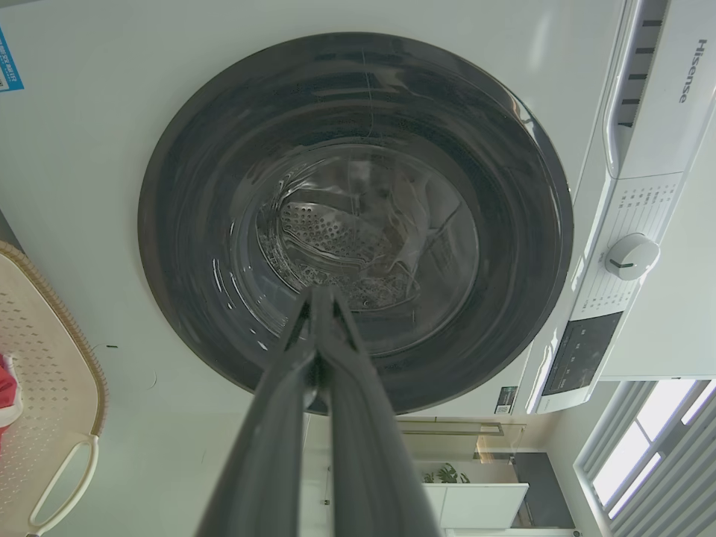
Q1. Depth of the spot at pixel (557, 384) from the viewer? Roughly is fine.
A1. 609 millimetres

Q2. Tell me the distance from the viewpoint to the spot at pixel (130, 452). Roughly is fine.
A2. 734 millimetres

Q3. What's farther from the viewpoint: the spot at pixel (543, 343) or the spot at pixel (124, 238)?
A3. the spot at pixel (543, 343)

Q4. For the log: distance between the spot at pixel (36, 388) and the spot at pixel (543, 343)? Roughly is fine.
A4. 684 millimetres

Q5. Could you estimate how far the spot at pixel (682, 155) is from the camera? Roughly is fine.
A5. 425 millimetres

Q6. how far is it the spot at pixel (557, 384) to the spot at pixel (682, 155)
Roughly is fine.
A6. 363 millimetres

